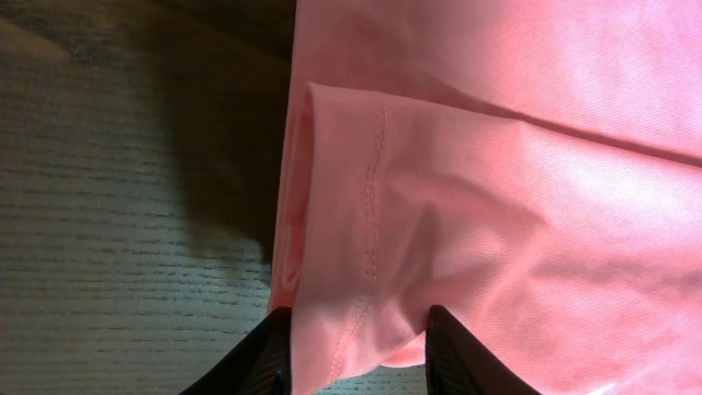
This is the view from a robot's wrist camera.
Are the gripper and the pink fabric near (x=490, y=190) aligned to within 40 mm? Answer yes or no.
No.
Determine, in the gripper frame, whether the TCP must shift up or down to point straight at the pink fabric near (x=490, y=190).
up
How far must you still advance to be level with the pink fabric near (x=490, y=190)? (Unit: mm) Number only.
33
